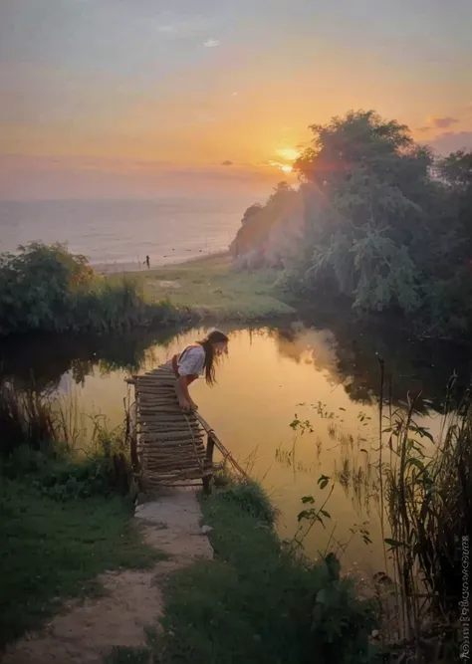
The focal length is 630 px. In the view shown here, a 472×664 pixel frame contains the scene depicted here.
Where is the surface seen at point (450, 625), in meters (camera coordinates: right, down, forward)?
(0.76, 1.04, 2.23)

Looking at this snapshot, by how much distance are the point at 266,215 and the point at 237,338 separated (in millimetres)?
4153

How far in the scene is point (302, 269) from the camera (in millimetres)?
9625

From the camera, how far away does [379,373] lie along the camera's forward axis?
6258 millimetres

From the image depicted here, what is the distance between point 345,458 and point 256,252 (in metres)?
7.34

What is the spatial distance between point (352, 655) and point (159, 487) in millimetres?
1368

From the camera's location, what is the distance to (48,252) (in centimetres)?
781

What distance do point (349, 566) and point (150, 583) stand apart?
106cm

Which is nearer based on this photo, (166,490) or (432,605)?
(432,605)

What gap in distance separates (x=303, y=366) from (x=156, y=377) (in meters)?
2.84

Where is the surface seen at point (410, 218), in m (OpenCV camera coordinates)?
(2.40, -1.56, 8.65)

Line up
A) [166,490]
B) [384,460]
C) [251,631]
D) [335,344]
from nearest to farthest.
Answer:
[251,631]
[166,490]
[384,460]
[335,344]

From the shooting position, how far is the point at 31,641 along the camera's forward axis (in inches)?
67.6

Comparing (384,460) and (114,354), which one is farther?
(114,354)

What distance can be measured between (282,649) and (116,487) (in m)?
1.35

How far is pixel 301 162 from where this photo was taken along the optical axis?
927cm

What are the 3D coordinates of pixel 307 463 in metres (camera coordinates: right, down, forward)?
(0.45, 0.83, 3.96)

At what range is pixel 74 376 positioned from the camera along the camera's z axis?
6312 millimetres

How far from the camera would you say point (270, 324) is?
8320mm

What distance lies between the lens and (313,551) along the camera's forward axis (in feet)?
9.66

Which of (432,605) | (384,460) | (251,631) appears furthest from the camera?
(384,460)

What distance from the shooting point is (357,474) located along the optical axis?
371 cm

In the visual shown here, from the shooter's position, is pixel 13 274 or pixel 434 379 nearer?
pixel 434 379
